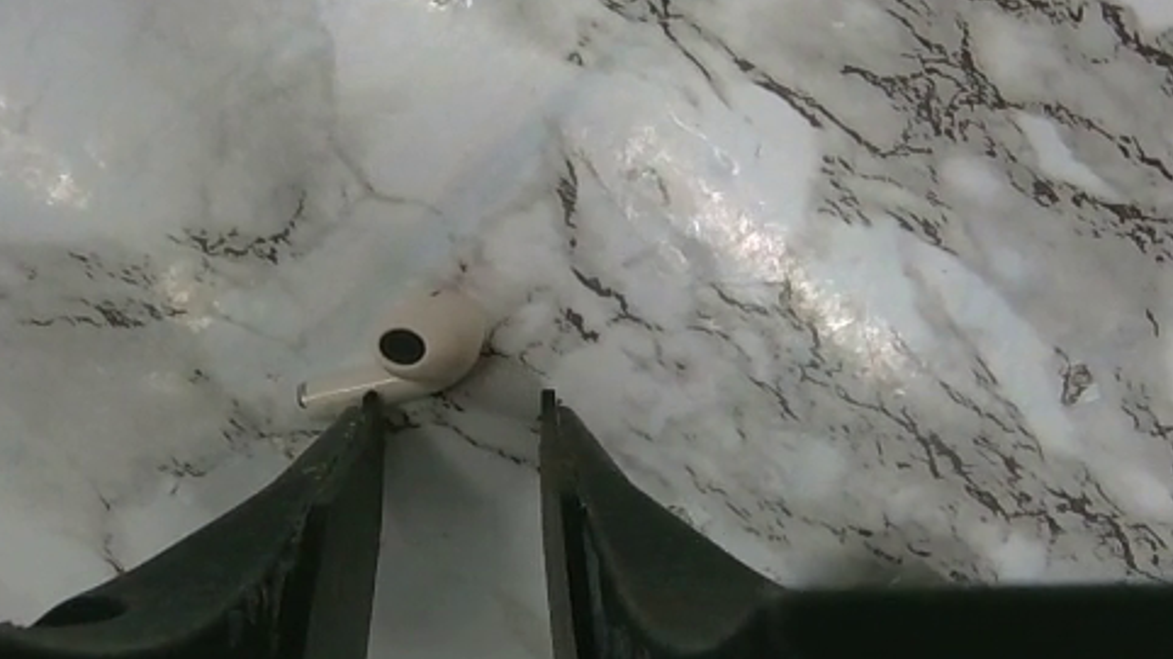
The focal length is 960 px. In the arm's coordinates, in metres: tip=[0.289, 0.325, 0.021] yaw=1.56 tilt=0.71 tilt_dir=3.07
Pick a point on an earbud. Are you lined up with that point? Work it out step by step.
Earbud: at (429, 341)
Where the gripper would land if lowered straight down: (458, 420)
Error right in the image ~ -0.004 m
Error up in the image ~ 0.015 m
Image right, in the arm's axes = (cos(yaw), sin(yaw)) = (cos(1.56), sin(1.56)) = (0.011, 1.000)
Image up, in the arm's axes = (-sin(yaw), cos(yaw)) = (-1.000, 0.011)
Move = error right * image right + error up * image up = -0.004 * (0.011, 1.000) + 0.015 * (-1.000, 0.011) = (-0.015, -0.004) m
New position = tip + move = (0.289, 0.325) + (-0.015, -0.004) = (0.274, 0.321) m
Distance to move = sqrt((-0.015)**2 + (-0.004)**2) = 0.016 m
Lined up (within 0.02 m)? 0.016 < 0.02, so yes
